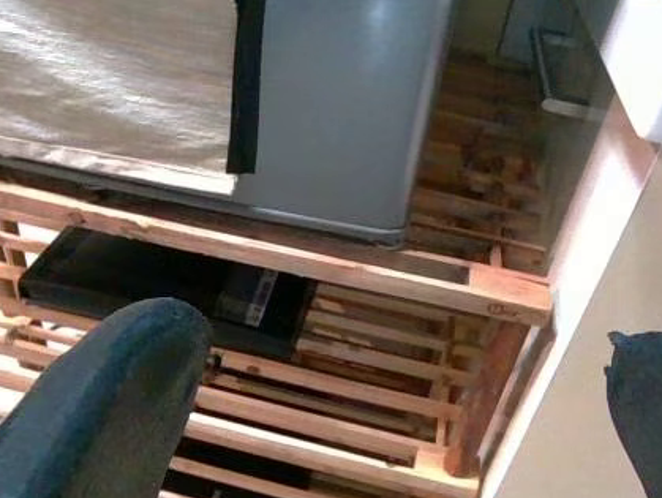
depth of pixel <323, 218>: 40.4 cm
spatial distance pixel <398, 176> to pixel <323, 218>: 5.5 cm
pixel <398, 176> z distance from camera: 38.7 cm
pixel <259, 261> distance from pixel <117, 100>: 12.6 cm
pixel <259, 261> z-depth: 39.9 cm
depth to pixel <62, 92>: 38.7 cm
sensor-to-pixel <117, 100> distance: 38.3 cm
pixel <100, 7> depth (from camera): 35.3 cm
